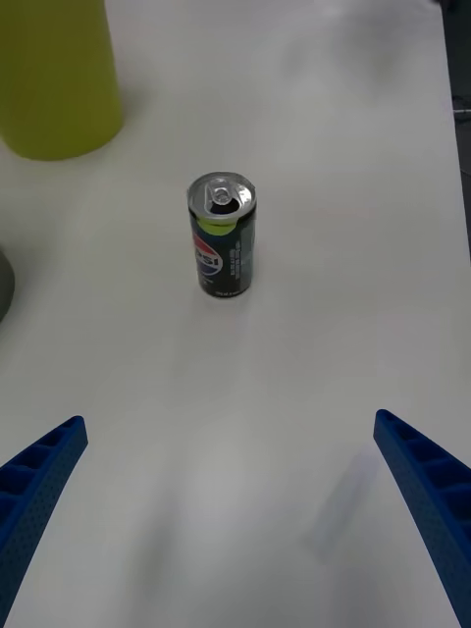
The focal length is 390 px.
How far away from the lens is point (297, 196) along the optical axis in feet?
1.416

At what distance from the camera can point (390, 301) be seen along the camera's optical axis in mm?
359

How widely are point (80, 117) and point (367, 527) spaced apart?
0.494 meters

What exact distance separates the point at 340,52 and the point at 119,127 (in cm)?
36.7

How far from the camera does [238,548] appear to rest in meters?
0.261

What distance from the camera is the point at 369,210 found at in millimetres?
419

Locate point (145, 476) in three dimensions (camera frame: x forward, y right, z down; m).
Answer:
(0.285, -0.066, 0.119)

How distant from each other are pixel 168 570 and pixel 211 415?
10.8 cm

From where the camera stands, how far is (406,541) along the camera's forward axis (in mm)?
261

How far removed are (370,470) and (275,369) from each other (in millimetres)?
105

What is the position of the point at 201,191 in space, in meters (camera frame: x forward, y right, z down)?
(0.290, -0.024, -0.094)

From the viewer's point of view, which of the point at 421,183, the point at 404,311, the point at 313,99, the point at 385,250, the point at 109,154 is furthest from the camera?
the point at 313,99

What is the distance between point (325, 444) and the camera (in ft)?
0.966

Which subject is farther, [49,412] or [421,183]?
[421,183]

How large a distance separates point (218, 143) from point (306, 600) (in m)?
0.468

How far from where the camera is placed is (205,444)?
0.970ft

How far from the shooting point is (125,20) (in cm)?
66.0

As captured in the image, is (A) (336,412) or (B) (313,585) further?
(A) (336,412)

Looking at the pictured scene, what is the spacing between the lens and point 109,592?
24.9cm

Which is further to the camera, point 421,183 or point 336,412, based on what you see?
point 421,183

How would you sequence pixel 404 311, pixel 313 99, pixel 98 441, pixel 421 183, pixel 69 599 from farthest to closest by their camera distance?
1. pixel 313 99
2. pixel 421 183
3. pixel 404 311
4. pixel 98 441
5. pixel 69 599

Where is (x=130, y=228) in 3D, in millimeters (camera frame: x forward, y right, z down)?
(411, -111, -94)

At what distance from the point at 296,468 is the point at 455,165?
0.403 meters
